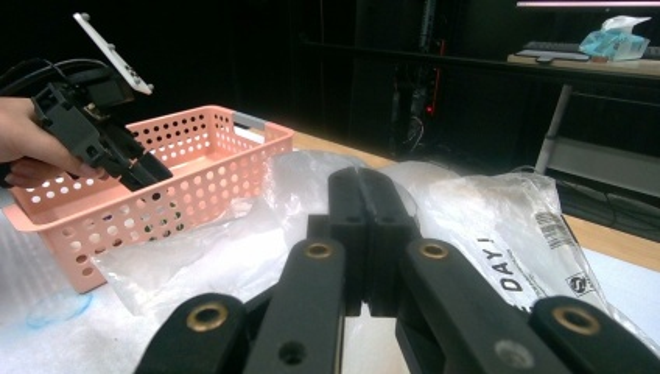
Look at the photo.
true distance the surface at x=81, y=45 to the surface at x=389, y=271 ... 1196 mm.
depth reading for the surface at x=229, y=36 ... 1312 mm.
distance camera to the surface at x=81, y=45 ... 946 mm.
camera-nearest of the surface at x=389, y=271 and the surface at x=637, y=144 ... The surface at x=389, y=271.
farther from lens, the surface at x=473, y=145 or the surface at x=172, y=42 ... The surface at x=473, y=145.
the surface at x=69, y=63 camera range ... 305 mm.
